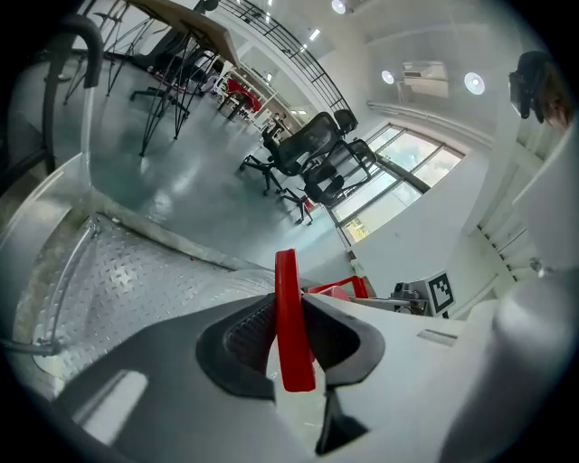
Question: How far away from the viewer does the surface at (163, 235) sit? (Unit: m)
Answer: Maybe 0.49 meters.

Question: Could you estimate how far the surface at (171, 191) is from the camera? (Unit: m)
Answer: Estimated at 0.59 meters.

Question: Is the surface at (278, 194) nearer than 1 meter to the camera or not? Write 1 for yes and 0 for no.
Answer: 0

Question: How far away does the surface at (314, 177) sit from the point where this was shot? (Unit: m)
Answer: That's 1.52 meters.

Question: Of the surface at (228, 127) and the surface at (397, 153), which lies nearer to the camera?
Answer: The surface at (228, 127) is closest.

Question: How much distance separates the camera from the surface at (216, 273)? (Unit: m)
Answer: 0.66 meters.

